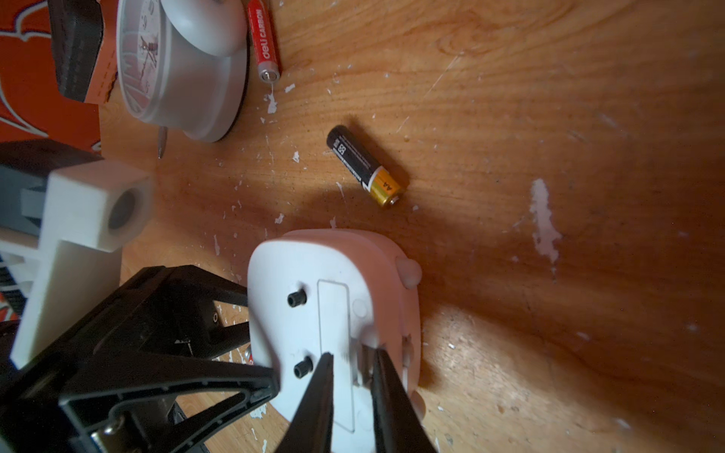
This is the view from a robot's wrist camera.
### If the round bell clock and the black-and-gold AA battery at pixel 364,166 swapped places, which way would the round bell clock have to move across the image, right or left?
Right

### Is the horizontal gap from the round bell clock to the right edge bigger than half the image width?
Yes

